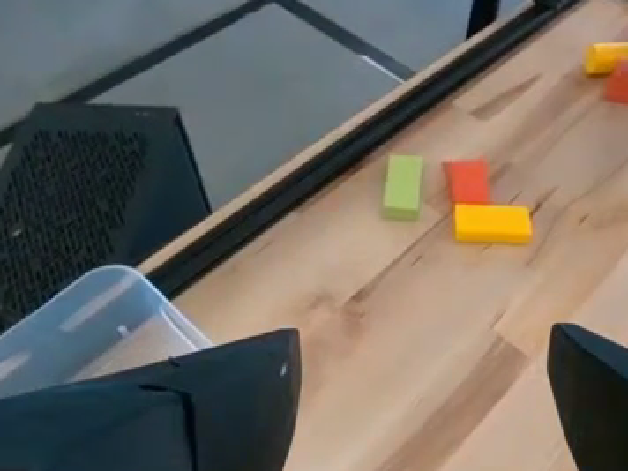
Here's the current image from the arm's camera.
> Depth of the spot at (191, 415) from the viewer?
6.5 cm
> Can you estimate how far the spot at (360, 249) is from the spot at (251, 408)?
38.8 cm
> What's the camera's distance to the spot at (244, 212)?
48.0 cm
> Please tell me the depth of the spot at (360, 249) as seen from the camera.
46.3 cm
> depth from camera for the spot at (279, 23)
214.3 cm
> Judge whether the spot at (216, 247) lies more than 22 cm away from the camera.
yep
